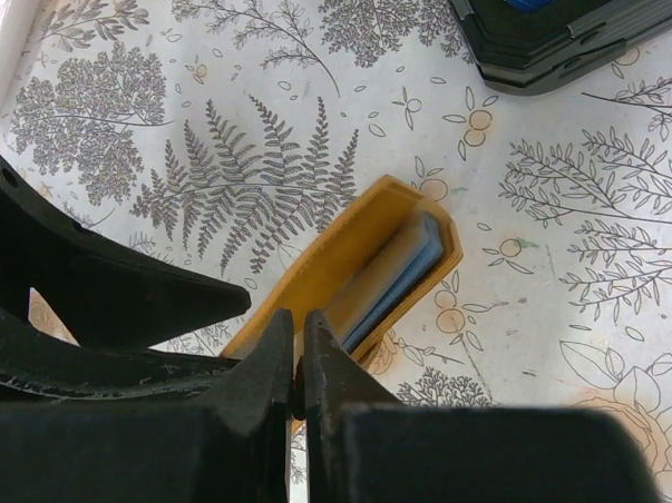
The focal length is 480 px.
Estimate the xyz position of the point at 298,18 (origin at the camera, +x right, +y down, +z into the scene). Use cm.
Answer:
(-2.1, -12.4, 25.7)

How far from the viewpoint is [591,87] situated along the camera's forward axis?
0.668 feet

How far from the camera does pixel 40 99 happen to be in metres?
0.339

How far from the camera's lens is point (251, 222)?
0.877 ft

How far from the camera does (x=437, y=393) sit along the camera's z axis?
0.227 metres

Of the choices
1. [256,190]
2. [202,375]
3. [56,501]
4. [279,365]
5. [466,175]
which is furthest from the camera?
[256,190]

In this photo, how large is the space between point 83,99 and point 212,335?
0.623 feet

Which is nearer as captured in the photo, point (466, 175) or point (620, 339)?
point (620, 339)

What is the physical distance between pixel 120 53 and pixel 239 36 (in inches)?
3.67

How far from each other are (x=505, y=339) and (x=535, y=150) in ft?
0.271

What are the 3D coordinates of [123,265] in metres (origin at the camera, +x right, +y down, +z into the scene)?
(-0.084, 0.005, 0.184)

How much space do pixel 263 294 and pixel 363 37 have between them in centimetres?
14.2

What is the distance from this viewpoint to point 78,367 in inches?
5.09

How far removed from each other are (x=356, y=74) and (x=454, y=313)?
12.7cm

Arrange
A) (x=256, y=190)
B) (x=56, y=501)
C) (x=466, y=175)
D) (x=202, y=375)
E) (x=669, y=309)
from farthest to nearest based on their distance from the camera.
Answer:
(x=256, y=190) → (x=466, y=175) → (x=669, y=309) → (x=202, y=375) → (x=56, y=501)

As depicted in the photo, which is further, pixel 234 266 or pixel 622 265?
pixel 234 266

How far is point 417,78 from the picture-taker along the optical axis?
232 millimetres

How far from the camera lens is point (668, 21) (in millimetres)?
179

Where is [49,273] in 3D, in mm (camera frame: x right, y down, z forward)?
(-108, 8, 174)

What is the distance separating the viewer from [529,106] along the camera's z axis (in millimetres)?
213

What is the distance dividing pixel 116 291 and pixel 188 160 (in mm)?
119

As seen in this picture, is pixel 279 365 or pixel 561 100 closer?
pixel 279 365

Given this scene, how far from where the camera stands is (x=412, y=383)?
0.759 ft
